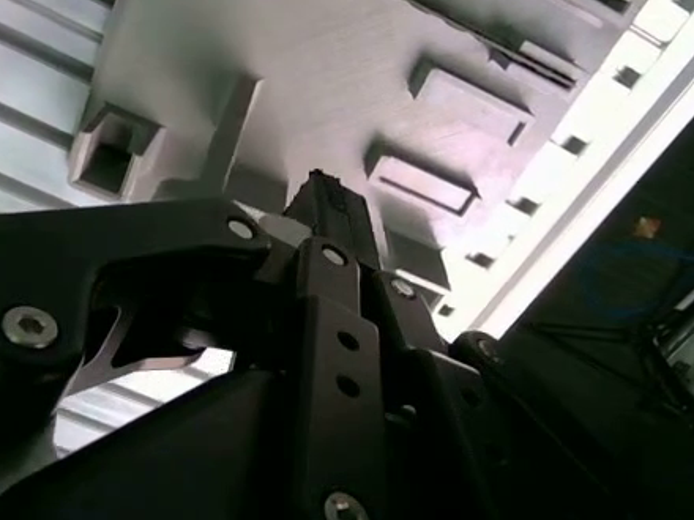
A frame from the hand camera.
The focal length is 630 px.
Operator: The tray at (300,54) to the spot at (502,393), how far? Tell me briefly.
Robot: I get 218 mm.
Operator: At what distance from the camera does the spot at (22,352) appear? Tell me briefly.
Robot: I'd say 68 mm.
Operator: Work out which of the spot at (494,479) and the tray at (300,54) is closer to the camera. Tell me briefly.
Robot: The spot at (494,479).
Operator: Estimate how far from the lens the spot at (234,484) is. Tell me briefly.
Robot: Roughly 71 mm.
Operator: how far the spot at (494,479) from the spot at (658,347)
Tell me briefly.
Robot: ~1402 mm
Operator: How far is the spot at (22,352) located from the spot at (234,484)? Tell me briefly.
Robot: They're about 29 mm apart.
